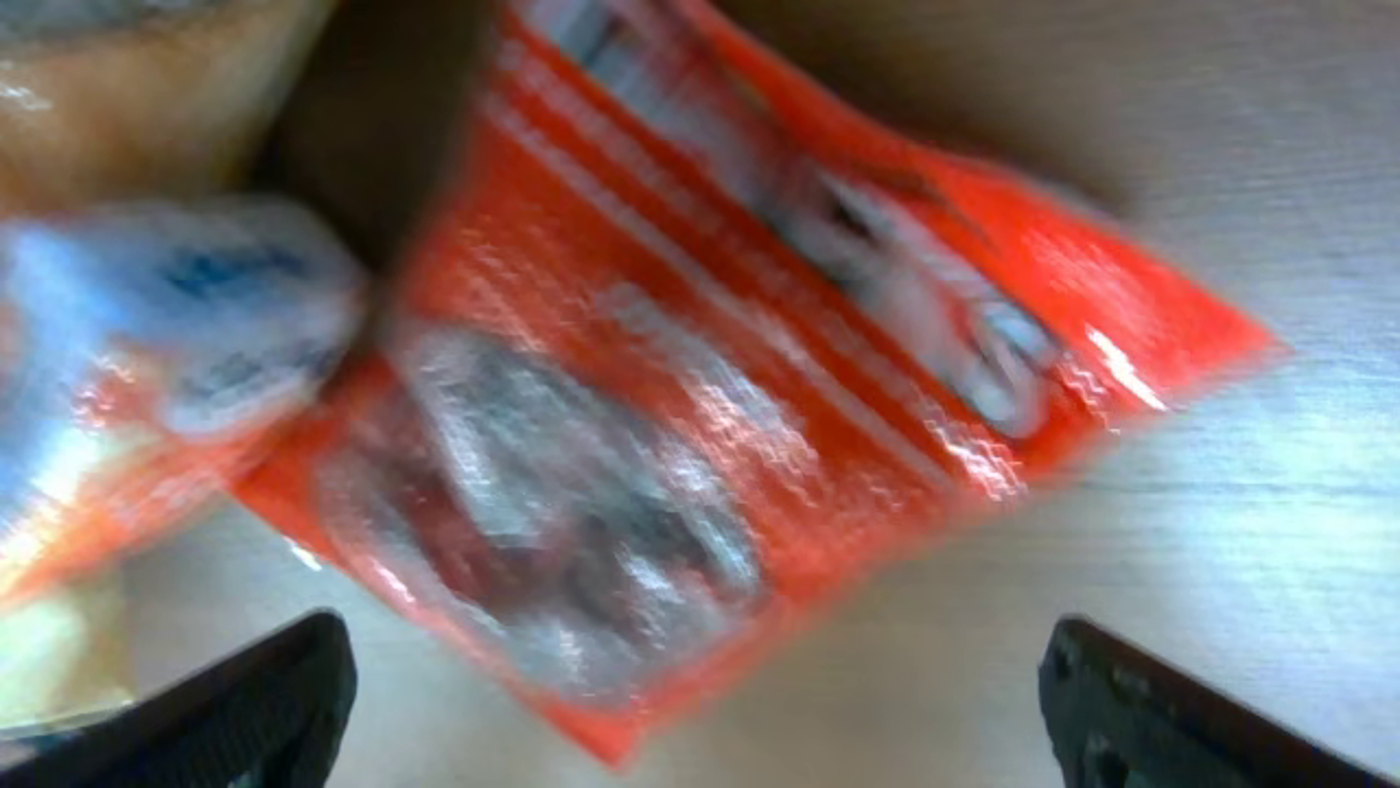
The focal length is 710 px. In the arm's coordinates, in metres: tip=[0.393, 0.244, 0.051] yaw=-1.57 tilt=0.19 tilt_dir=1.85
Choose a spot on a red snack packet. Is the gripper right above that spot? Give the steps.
Red snack packet: at (766, 335)
Going straight down, the gripper lands at: (718, 544)
Offset right in the picture ≈ 0.006 m
Offset up in the picture ≈ 0.037 m
Picture right, in the arm's axes = (cos(yaw), sin(yaw)) = (cos(-1.57), sin(-1.57)) = (0.001, -1.000)
Picture up, in the arm's axes = (-sin(yaw), cos(yaw)) = (1.000, 0.001)
Move = offset right × picture right + offset up × picture up = 0.006 × (0.001, -1.000) + 0.037 × (1.000, 0.001) = (0.037, -0.006) m
Target = tip + move = (0.393, 0.244) + (0.037, -0.006) = (0.430, 0.238) m
Length of the move = √(0.037² + (-0.006)²) = 0.037 m
Lined up (within 0.02 m)? 0.037 ≥ 0.02, so no
